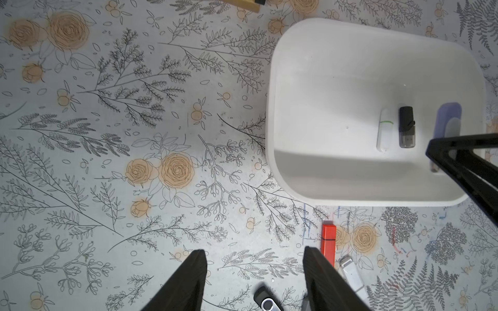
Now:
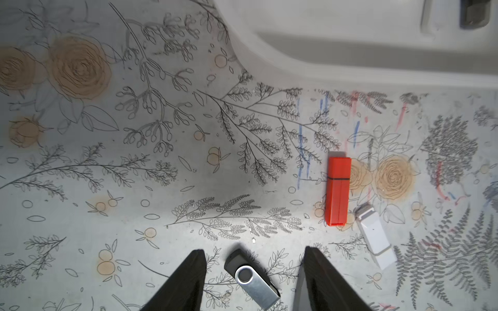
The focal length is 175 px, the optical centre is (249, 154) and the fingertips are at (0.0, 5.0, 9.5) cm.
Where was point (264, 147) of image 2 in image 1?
[282, 217]
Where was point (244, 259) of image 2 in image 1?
[267, 294]
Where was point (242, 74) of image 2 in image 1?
[270, 173]
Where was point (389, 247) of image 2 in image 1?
[362, 286]
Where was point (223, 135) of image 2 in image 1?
[257, 210]
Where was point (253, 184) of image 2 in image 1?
[274, 241]
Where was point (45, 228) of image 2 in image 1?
[142, 269]
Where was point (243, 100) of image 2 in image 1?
[270, 188]
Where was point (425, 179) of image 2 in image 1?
[385, 239]
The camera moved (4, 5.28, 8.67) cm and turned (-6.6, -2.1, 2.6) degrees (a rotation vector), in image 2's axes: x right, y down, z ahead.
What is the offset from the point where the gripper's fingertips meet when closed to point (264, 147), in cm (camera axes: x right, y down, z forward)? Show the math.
Same point in image 1: (282, 217)
Lens distortion: small, but non-square pixels can throw off triangulation
Estimated depth ≈ 14.1 cm
Right of the camera = (x - centre x) × depth / focal length = (264 - 249) × 14.1 / 175 = 1.2 cm
Down from the camera = (y - centre y) × depth / focal length = (147 - 154) × 14.1 / 175 = -0.6 cm
From the fingertips = (right, down, depth) - fingertips = (1.2, -0.6, 14.1) - (0.0, 5.0, 9.5) = (1.2, -5.6, 4.6) cm
Between the fingers? no
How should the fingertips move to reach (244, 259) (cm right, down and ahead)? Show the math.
Same point in image 1: (267, 294)
Lens distortion: small
With the camera's turn undone = (267, 294) rotated by (6.6, 2.1, -2.6) degrees = (277, 263)
Parallax in x = 277 - 244 = 33 px
Pixels from centre = 277 - 249 = 28 px
Depth = (focal length × move right - pixels from centre × move ahead) / parallax = (175 × 4 - 28 × 8.67) / 33 = (700 - 242.76) / 33 = 457.24 / 33 = 13.9 cm
Right of the camera ≈ -0.4 cm
Down from the camera ≈ 7.9 cm
From the fingertips = (right, down, depth) - fingertips = (-0.4, 7.9, 13.9) - (0.0, 5.0, 9.5) = (-0.4, 2.9, 4.4) cm
Between the fingers? no
